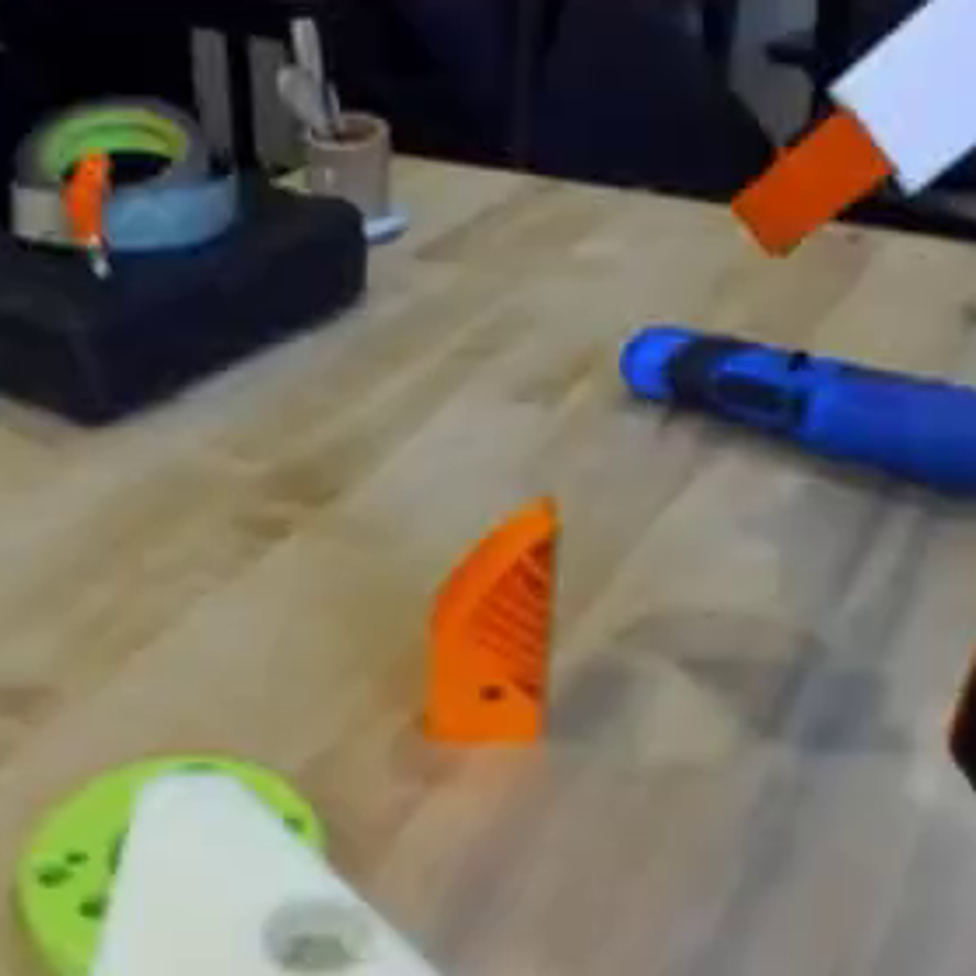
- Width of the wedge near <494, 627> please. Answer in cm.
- 4.0 cm
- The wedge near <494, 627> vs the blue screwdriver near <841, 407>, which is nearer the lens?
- The wedge
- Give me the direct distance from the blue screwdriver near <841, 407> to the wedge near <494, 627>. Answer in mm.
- 265 mm
